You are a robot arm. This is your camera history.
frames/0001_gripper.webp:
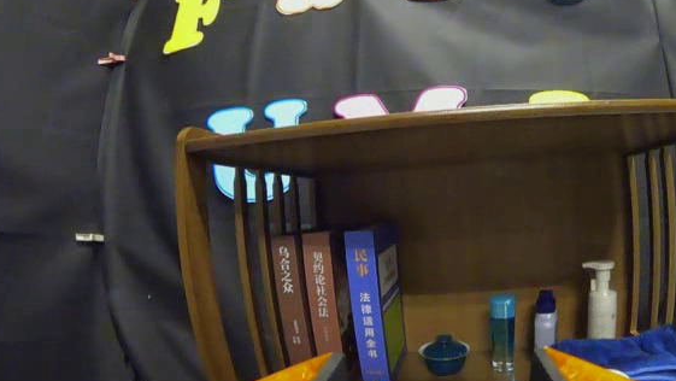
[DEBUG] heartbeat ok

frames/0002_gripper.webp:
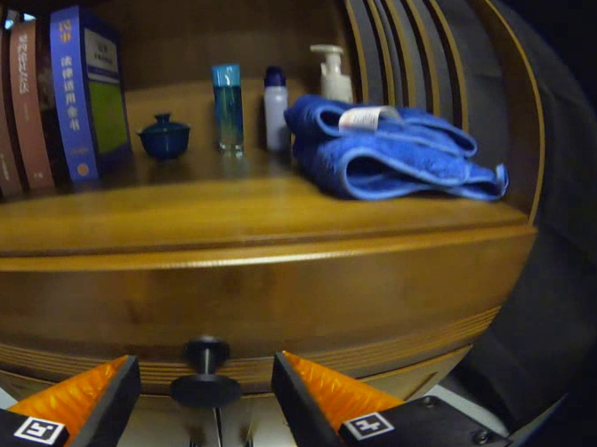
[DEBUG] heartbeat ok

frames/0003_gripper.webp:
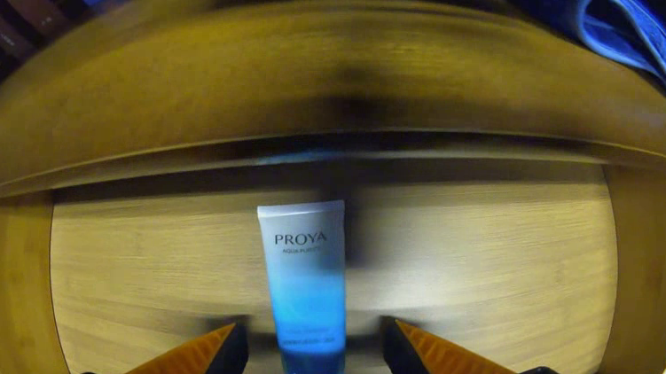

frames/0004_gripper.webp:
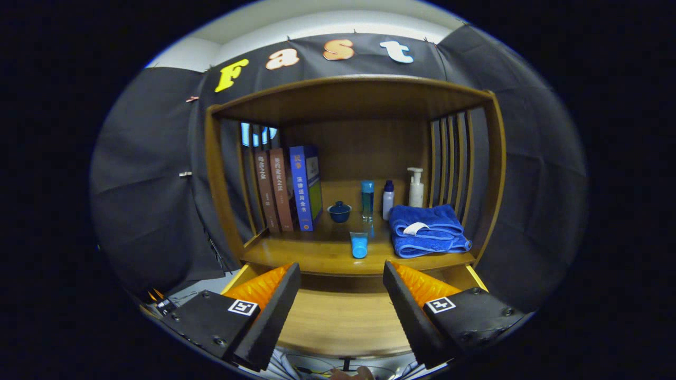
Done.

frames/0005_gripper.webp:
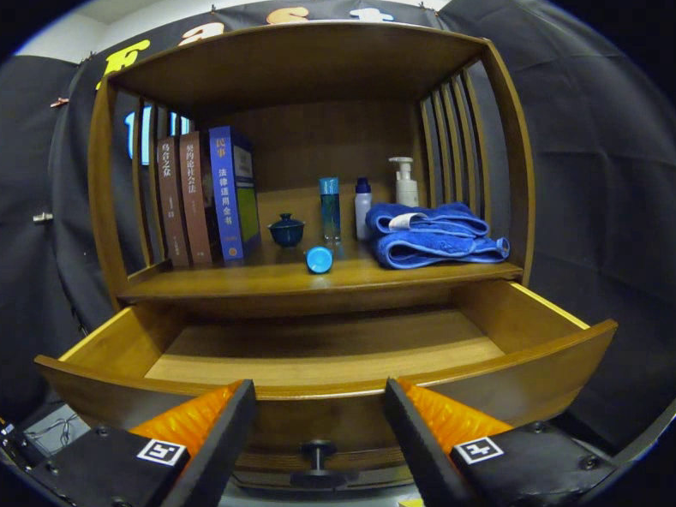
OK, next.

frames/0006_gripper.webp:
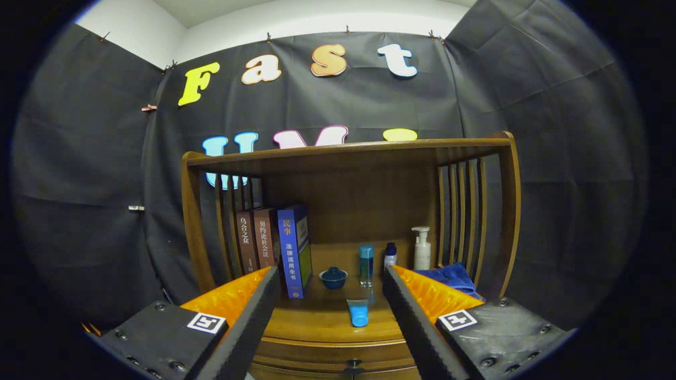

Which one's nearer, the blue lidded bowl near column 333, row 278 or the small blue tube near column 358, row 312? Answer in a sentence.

In the depth comparison of the blue lidded bowl near column 333, row 278 and the small blue tube near column 358, row 312, the closer one is the small blue tube.

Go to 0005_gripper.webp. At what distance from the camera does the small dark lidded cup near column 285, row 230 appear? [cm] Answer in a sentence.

Relative to the camera, the small dark lidded cup near column 285, row 230 sits at a depth of 52.7 cm.

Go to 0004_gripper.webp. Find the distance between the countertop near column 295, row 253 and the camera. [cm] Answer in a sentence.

The z-distance from the camera to the countertop near column 295, row 253 is 39.0 cm.

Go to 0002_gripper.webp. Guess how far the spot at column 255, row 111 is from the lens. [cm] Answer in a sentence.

The estimated depth of the spot at column 255, row 111 from the camera is 49.9 cm.

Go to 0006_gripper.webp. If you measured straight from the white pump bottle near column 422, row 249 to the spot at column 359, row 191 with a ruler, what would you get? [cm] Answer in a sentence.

The estimated distance from the spot at column 359, row 191 to the white pump bottle near column 422, row 249 is 25.7 cm.

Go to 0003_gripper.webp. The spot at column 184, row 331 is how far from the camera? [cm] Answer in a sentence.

Measured from the camera, the spot at column 184, row 331 is 15.5 cm away.

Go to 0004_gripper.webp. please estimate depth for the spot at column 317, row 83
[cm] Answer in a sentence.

The range from the camera to the spot at column 317, row 83 is 21.4 cm.

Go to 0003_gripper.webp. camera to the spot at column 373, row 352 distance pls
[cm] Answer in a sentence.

Seen from the camera, the spot at column 373, row 352 lies at a depth of 15.3 cm.

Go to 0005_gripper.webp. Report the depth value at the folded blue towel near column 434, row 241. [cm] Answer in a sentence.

From where the picture was taken, the folded blue towel near column 434, row 241 is about 34.9 cm away.

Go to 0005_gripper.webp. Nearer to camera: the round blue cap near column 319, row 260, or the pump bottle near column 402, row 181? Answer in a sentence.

Between the round blue cap near column 319, row 260 and the pump bottle near column 402, row 181, the lens is nearest to the round blue cap.

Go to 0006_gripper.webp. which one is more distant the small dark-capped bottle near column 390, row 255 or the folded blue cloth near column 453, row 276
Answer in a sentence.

In terms of distance to the camera, between the small dark-capped bottle near column 390, row 255 and the folded blue cloth near column 453, row 276 the larger belongs to the small dark-capped bottle.

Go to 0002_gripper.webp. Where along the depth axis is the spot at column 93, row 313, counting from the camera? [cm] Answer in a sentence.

The spot at column 93, row 313 sits 11.5 cm from the camera.

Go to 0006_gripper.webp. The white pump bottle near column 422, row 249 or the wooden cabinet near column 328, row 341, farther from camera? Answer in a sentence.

In terms of distance to the camera, between the white pump bottle near column 422, row 249 and the wooden cabinet near column 328, row 341 the larger belongs to the white pump bottle.

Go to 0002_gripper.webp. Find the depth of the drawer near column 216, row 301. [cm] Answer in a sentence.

The camera depth at the drawer near column 216, row 301 is 12.9 cm.

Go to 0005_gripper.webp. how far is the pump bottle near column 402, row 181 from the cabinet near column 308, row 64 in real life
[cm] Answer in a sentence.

The distance separating the cabinet near column 308, row 64 and the pump bottle near column 402, row 181 is roughly 31.4 cm.

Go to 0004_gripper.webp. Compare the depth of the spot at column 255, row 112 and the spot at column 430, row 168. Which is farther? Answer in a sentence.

Seen from the camera, of the spot at column 255, row 112 and the spot at column 430, row 168 the further one is the spot at column 430, row 168.

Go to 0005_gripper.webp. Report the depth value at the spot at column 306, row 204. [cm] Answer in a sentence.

The camera is separated from the spot at column 306, row 204 by 62.4 cm.

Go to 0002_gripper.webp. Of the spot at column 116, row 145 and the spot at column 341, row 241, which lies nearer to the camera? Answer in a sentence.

Comparing the spot at column 116, row 145 and the spot at column 341, row 241, the smaller distance from the camera belongs to the spot at column 341, row 241.

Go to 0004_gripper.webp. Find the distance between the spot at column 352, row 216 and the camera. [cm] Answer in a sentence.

The camera sees the spot at column 352, row 216 at a depth of 60.1 cm.

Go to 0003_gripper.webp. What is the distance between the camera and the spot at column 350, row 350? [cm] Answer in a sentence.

The camera's distance to the spot at column 350, row 350 comes out to 15.4 cm.

